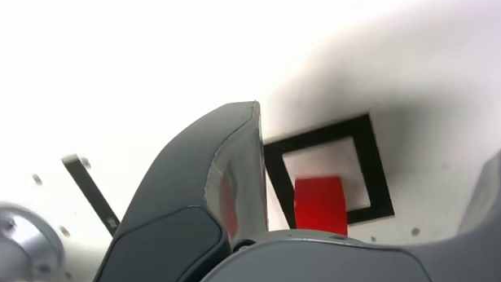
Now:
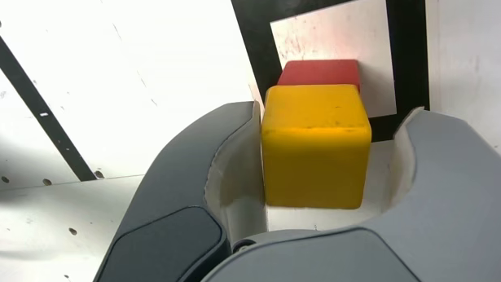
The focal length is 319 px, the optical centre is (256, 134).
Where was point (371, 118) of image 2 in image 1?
[352, 210]
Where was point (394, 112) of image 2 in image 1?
[368, 205]
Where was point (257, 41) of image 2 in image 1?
[273, 166]
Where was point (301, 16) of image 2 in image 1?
[302, 150]
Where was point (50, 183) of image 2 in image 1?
hidden
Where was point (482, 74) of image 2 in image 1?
[419, 179]
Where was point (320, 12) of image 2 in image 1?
[314, 148]
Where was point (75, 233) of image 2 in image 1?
out of view
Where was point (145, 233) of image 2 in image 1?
on the gripper
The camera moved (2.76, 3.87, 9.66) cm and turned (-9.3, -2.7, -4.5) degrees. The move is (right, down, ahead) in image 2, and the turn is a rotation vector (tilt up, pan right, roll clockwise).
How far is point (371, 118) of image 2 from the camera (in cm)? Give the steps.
Same point in image 1: (352, 210)
Lens distortion: small
With the camera's turn undone = (352, 210) rotated by (9.3, 2.7, 4.5) degrees = (362, 165)
Disparity in y = 165 - 118 = 47 px
Pixels from centre = 165 - 134 = 31 px
Depth = (focal length * move down - pixels from centre * move ahead) / disparity = (319 * 3.87 - 31 * 9.66) / 47 = (1234.53 - 299.46) / 47 = 935.07 / 47 = 19.9 cm
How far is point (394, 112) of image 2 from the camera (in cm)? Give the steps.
Same point in image 1: (368, 205)
Lens distortion: small
With the camera's turn undone = (368, 205) rotated by (9.3, 2.7, 4.5) degrees = (378, 162)
Disparity in y = 162 - 112 = 50 px
Pixels from centre = 162 - 134 = 28 px
Depth = (focal length * move down - pixels from centre * move ahead) / disparity = (319 * 3.87 - 28 * 9.66) / 50 = (1234.53 - 270.48) / 50 = 964.05 / 50 = 19.3 cm
